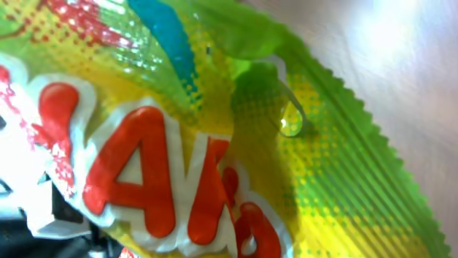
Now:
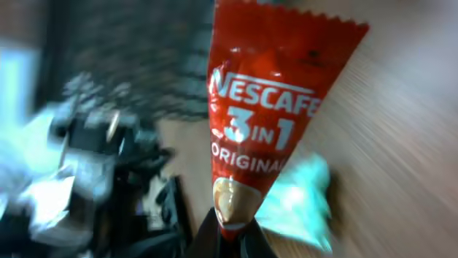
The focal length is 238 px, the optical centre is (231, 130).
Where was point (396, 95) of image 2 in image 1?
[363, 32]
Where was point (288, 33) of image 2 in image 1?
moved
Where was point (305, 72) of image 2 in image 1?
moved
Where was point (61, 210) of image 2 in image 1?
[50, 214]
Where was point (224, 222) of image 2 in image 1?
moved
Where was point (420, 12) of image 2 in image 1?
out of view
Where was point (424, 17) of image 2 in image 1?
out of view
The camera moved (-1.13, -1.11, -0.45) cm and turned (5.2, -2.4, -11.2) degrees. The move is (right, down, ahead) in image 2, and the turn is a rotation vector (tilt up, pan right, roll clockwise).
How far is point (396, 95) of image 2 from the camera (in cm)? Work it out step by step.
Match in image 1: (363, 32)
Lens distortion: small
Corrected for the turn = (363, 32) rotated by (-5.2, 2.4, 11.2) degrees = (387, 82)
Shift in y = 82 - 95 = -13 px
Pixels from centre = 82 - 130 = -48 px
Depth = (focal length * move down - pixels from centre * move ahead) / shift = (238 * (-1.11) - (-48) * (-0.45)) / (-13) = (-264.18 - 21.6) / (-13) = -285.78 / (-13) = 22.0 cm
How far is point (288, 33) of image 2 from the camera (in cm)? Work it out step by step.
Match in image 1: it moved, so can't triangulate
Estimated depth ~ 6.0 cm
